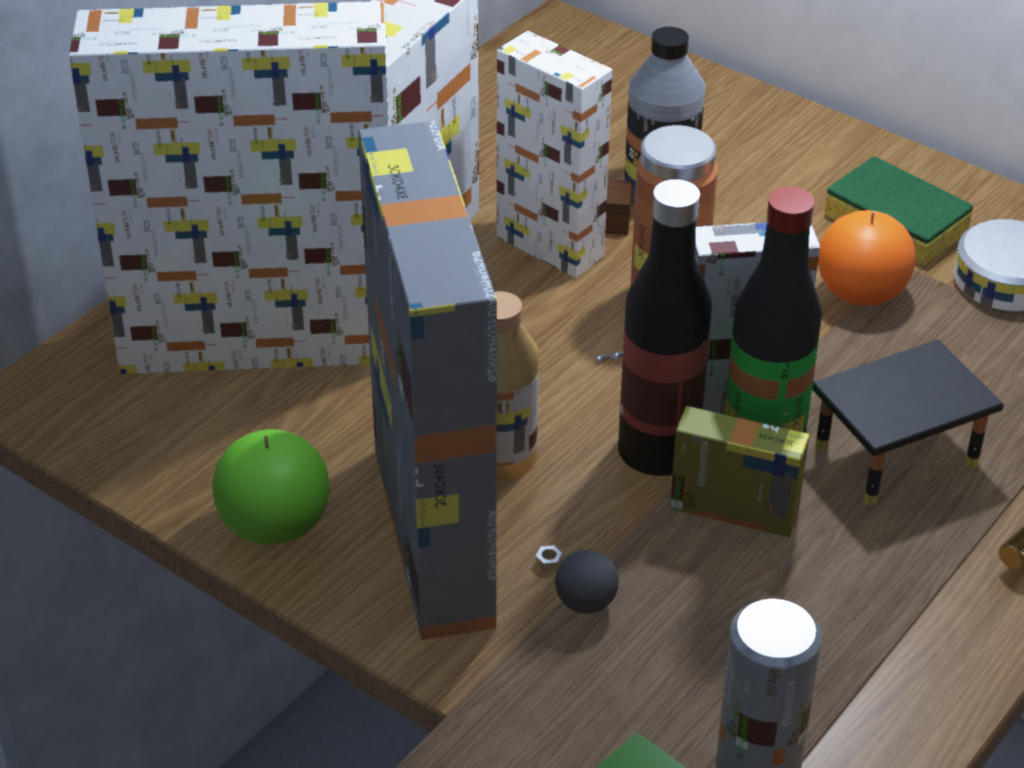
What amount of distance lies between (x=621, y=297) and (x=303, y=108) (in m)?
0.344

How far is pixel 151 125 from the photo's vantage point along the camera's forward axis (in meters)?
1.417

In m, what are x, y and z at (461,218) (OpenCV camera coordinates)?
(-0.031, -0.101, 1.241)

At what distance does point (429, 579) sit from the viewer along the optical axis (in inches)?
52.14

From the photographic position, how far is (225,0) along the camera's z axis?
63.00 inches

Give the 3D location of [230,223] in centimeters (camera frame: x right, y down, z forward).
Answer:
(-20.4, -11.6, 147.7)

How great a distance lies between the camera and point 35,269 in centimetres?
155.1

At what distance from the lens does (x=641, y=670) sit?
1340 mm

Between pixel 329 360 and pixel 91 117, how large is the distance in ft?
0.901

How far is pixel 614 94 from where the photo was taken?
186.1cm

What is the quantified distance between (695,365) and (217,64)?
1.274 feet

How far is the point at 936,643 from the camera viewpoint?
1.362 m

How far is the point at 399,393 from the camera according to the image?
4.223 ft

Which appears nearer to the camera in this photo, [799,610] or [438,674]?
[799,610]

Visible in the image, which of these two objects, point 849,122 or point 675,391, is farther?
point 849,122

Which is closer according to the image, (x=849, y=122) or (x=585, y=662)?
(x=585, y=662)

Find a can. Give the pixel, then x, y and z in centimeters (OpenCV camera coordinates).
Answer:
(768, 686), at (14.9, 17.6, 118.4)

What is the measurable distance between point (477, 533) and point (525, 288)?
0.383 meters
